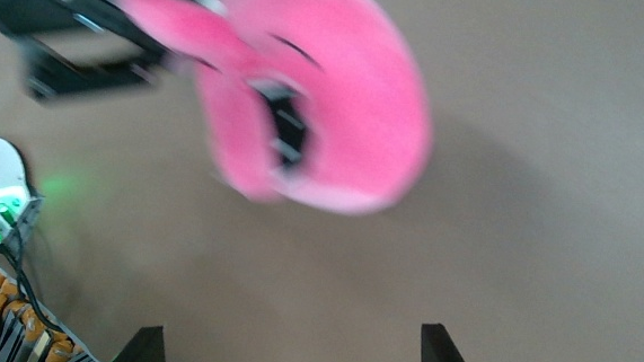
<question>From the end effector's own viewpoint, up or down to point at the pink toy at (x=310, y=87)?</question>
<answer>Up.</answer>
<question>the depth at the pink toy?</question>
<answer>Approximately 219 mm.</answer>
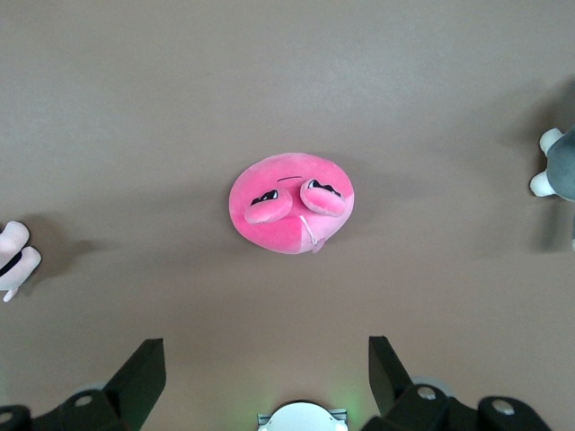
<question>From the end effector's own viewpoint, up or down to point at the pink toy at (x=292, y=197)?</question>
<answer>Up.</answer>
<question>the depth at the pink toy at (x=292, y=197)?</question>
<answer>Approximately 449 mm.</answer>
